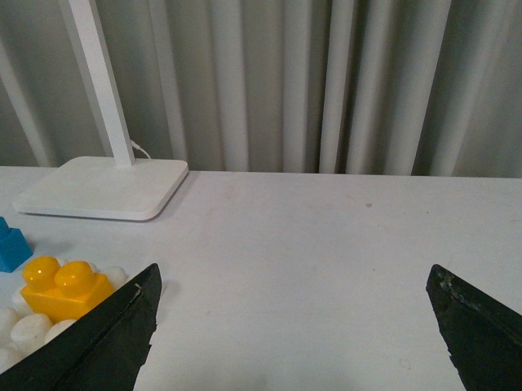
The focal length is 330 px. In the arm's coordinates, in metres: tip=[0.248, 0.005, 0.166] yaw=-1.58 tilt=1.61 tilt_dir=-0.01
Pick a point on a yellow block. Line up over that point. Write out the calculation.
Yellow block: pixel (64, 292)
Spot straight below the gripper: below the picture
Error right in the picture: about -0.168 m
Error up in the picture: about 0.110 m
Picture right, in the arm's axes = (cos(yaw), sin(yaw)) = (cos(-1.58), sin(-1.58)) = (-0.009, -1.000)
Picture up, in the arm's axes = (-sin(yaw), cos(yaw)) = (1.000, -0.009)
Move = error right * picture right + error up * picture up = -0.168 * (-0.009, -1.000) + 0.110 * (1.000, -0.009) = (0.112, 0.167) m
New position = tip + move = (0.248, 0.005) + (0.112, 0.167) = (0.360, 0.172) m
Length of the move = sqrt(0.112^2 + 0.167^2) = 0.201 m
Lined up before the move (within 0.02 m)? 0.201 >= 0.02, so no
